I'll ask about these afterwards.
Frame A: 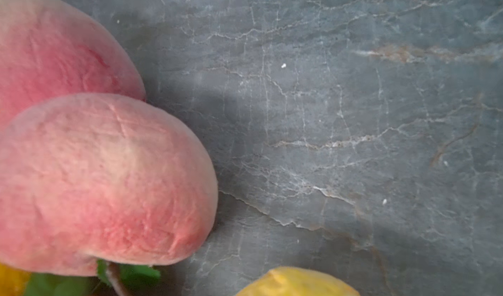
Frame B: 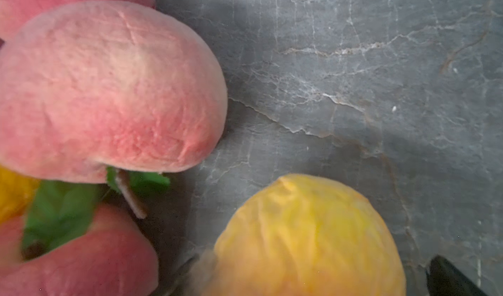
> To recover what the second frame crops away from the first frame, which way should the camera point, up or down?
up
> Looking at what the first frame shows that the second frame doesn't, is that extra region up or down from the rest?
up
